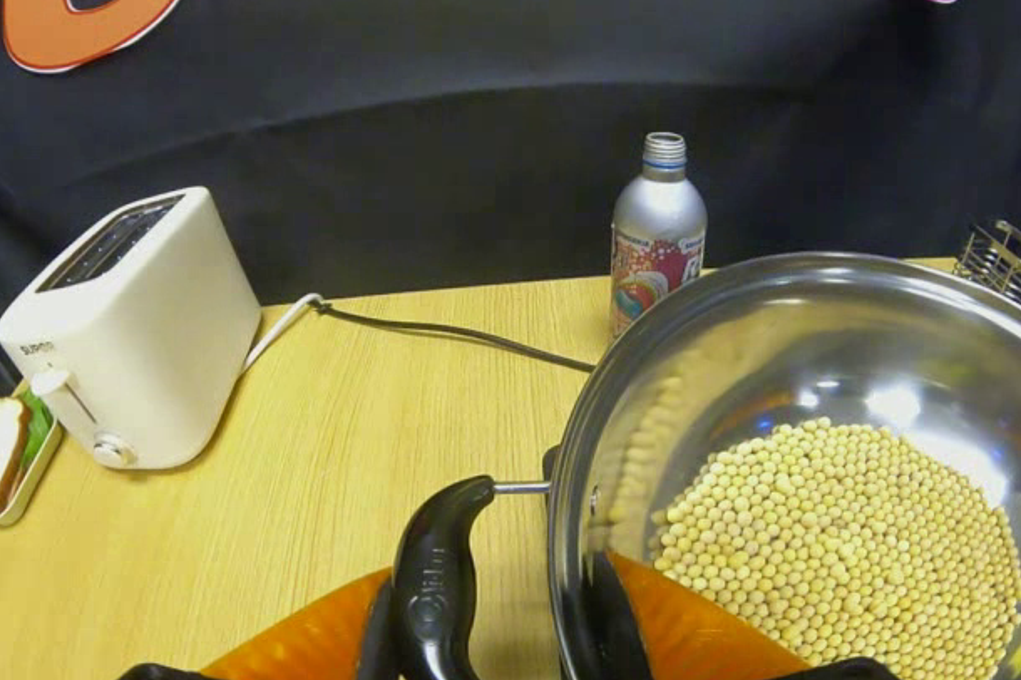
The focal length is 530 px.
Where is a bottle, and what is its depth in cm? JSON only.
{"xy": [660, 213], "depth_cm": 29.6}
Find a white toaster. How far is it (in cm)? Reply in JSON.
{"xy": [124, 330], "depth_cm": 26.6}
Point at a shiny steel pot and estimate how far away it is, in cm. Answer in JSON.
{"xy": [861, 339], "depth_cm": 22.0}
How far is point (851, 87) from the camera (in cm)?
45.5
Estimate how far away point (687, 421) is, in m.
0.21
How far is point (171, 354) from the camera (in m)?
0.31
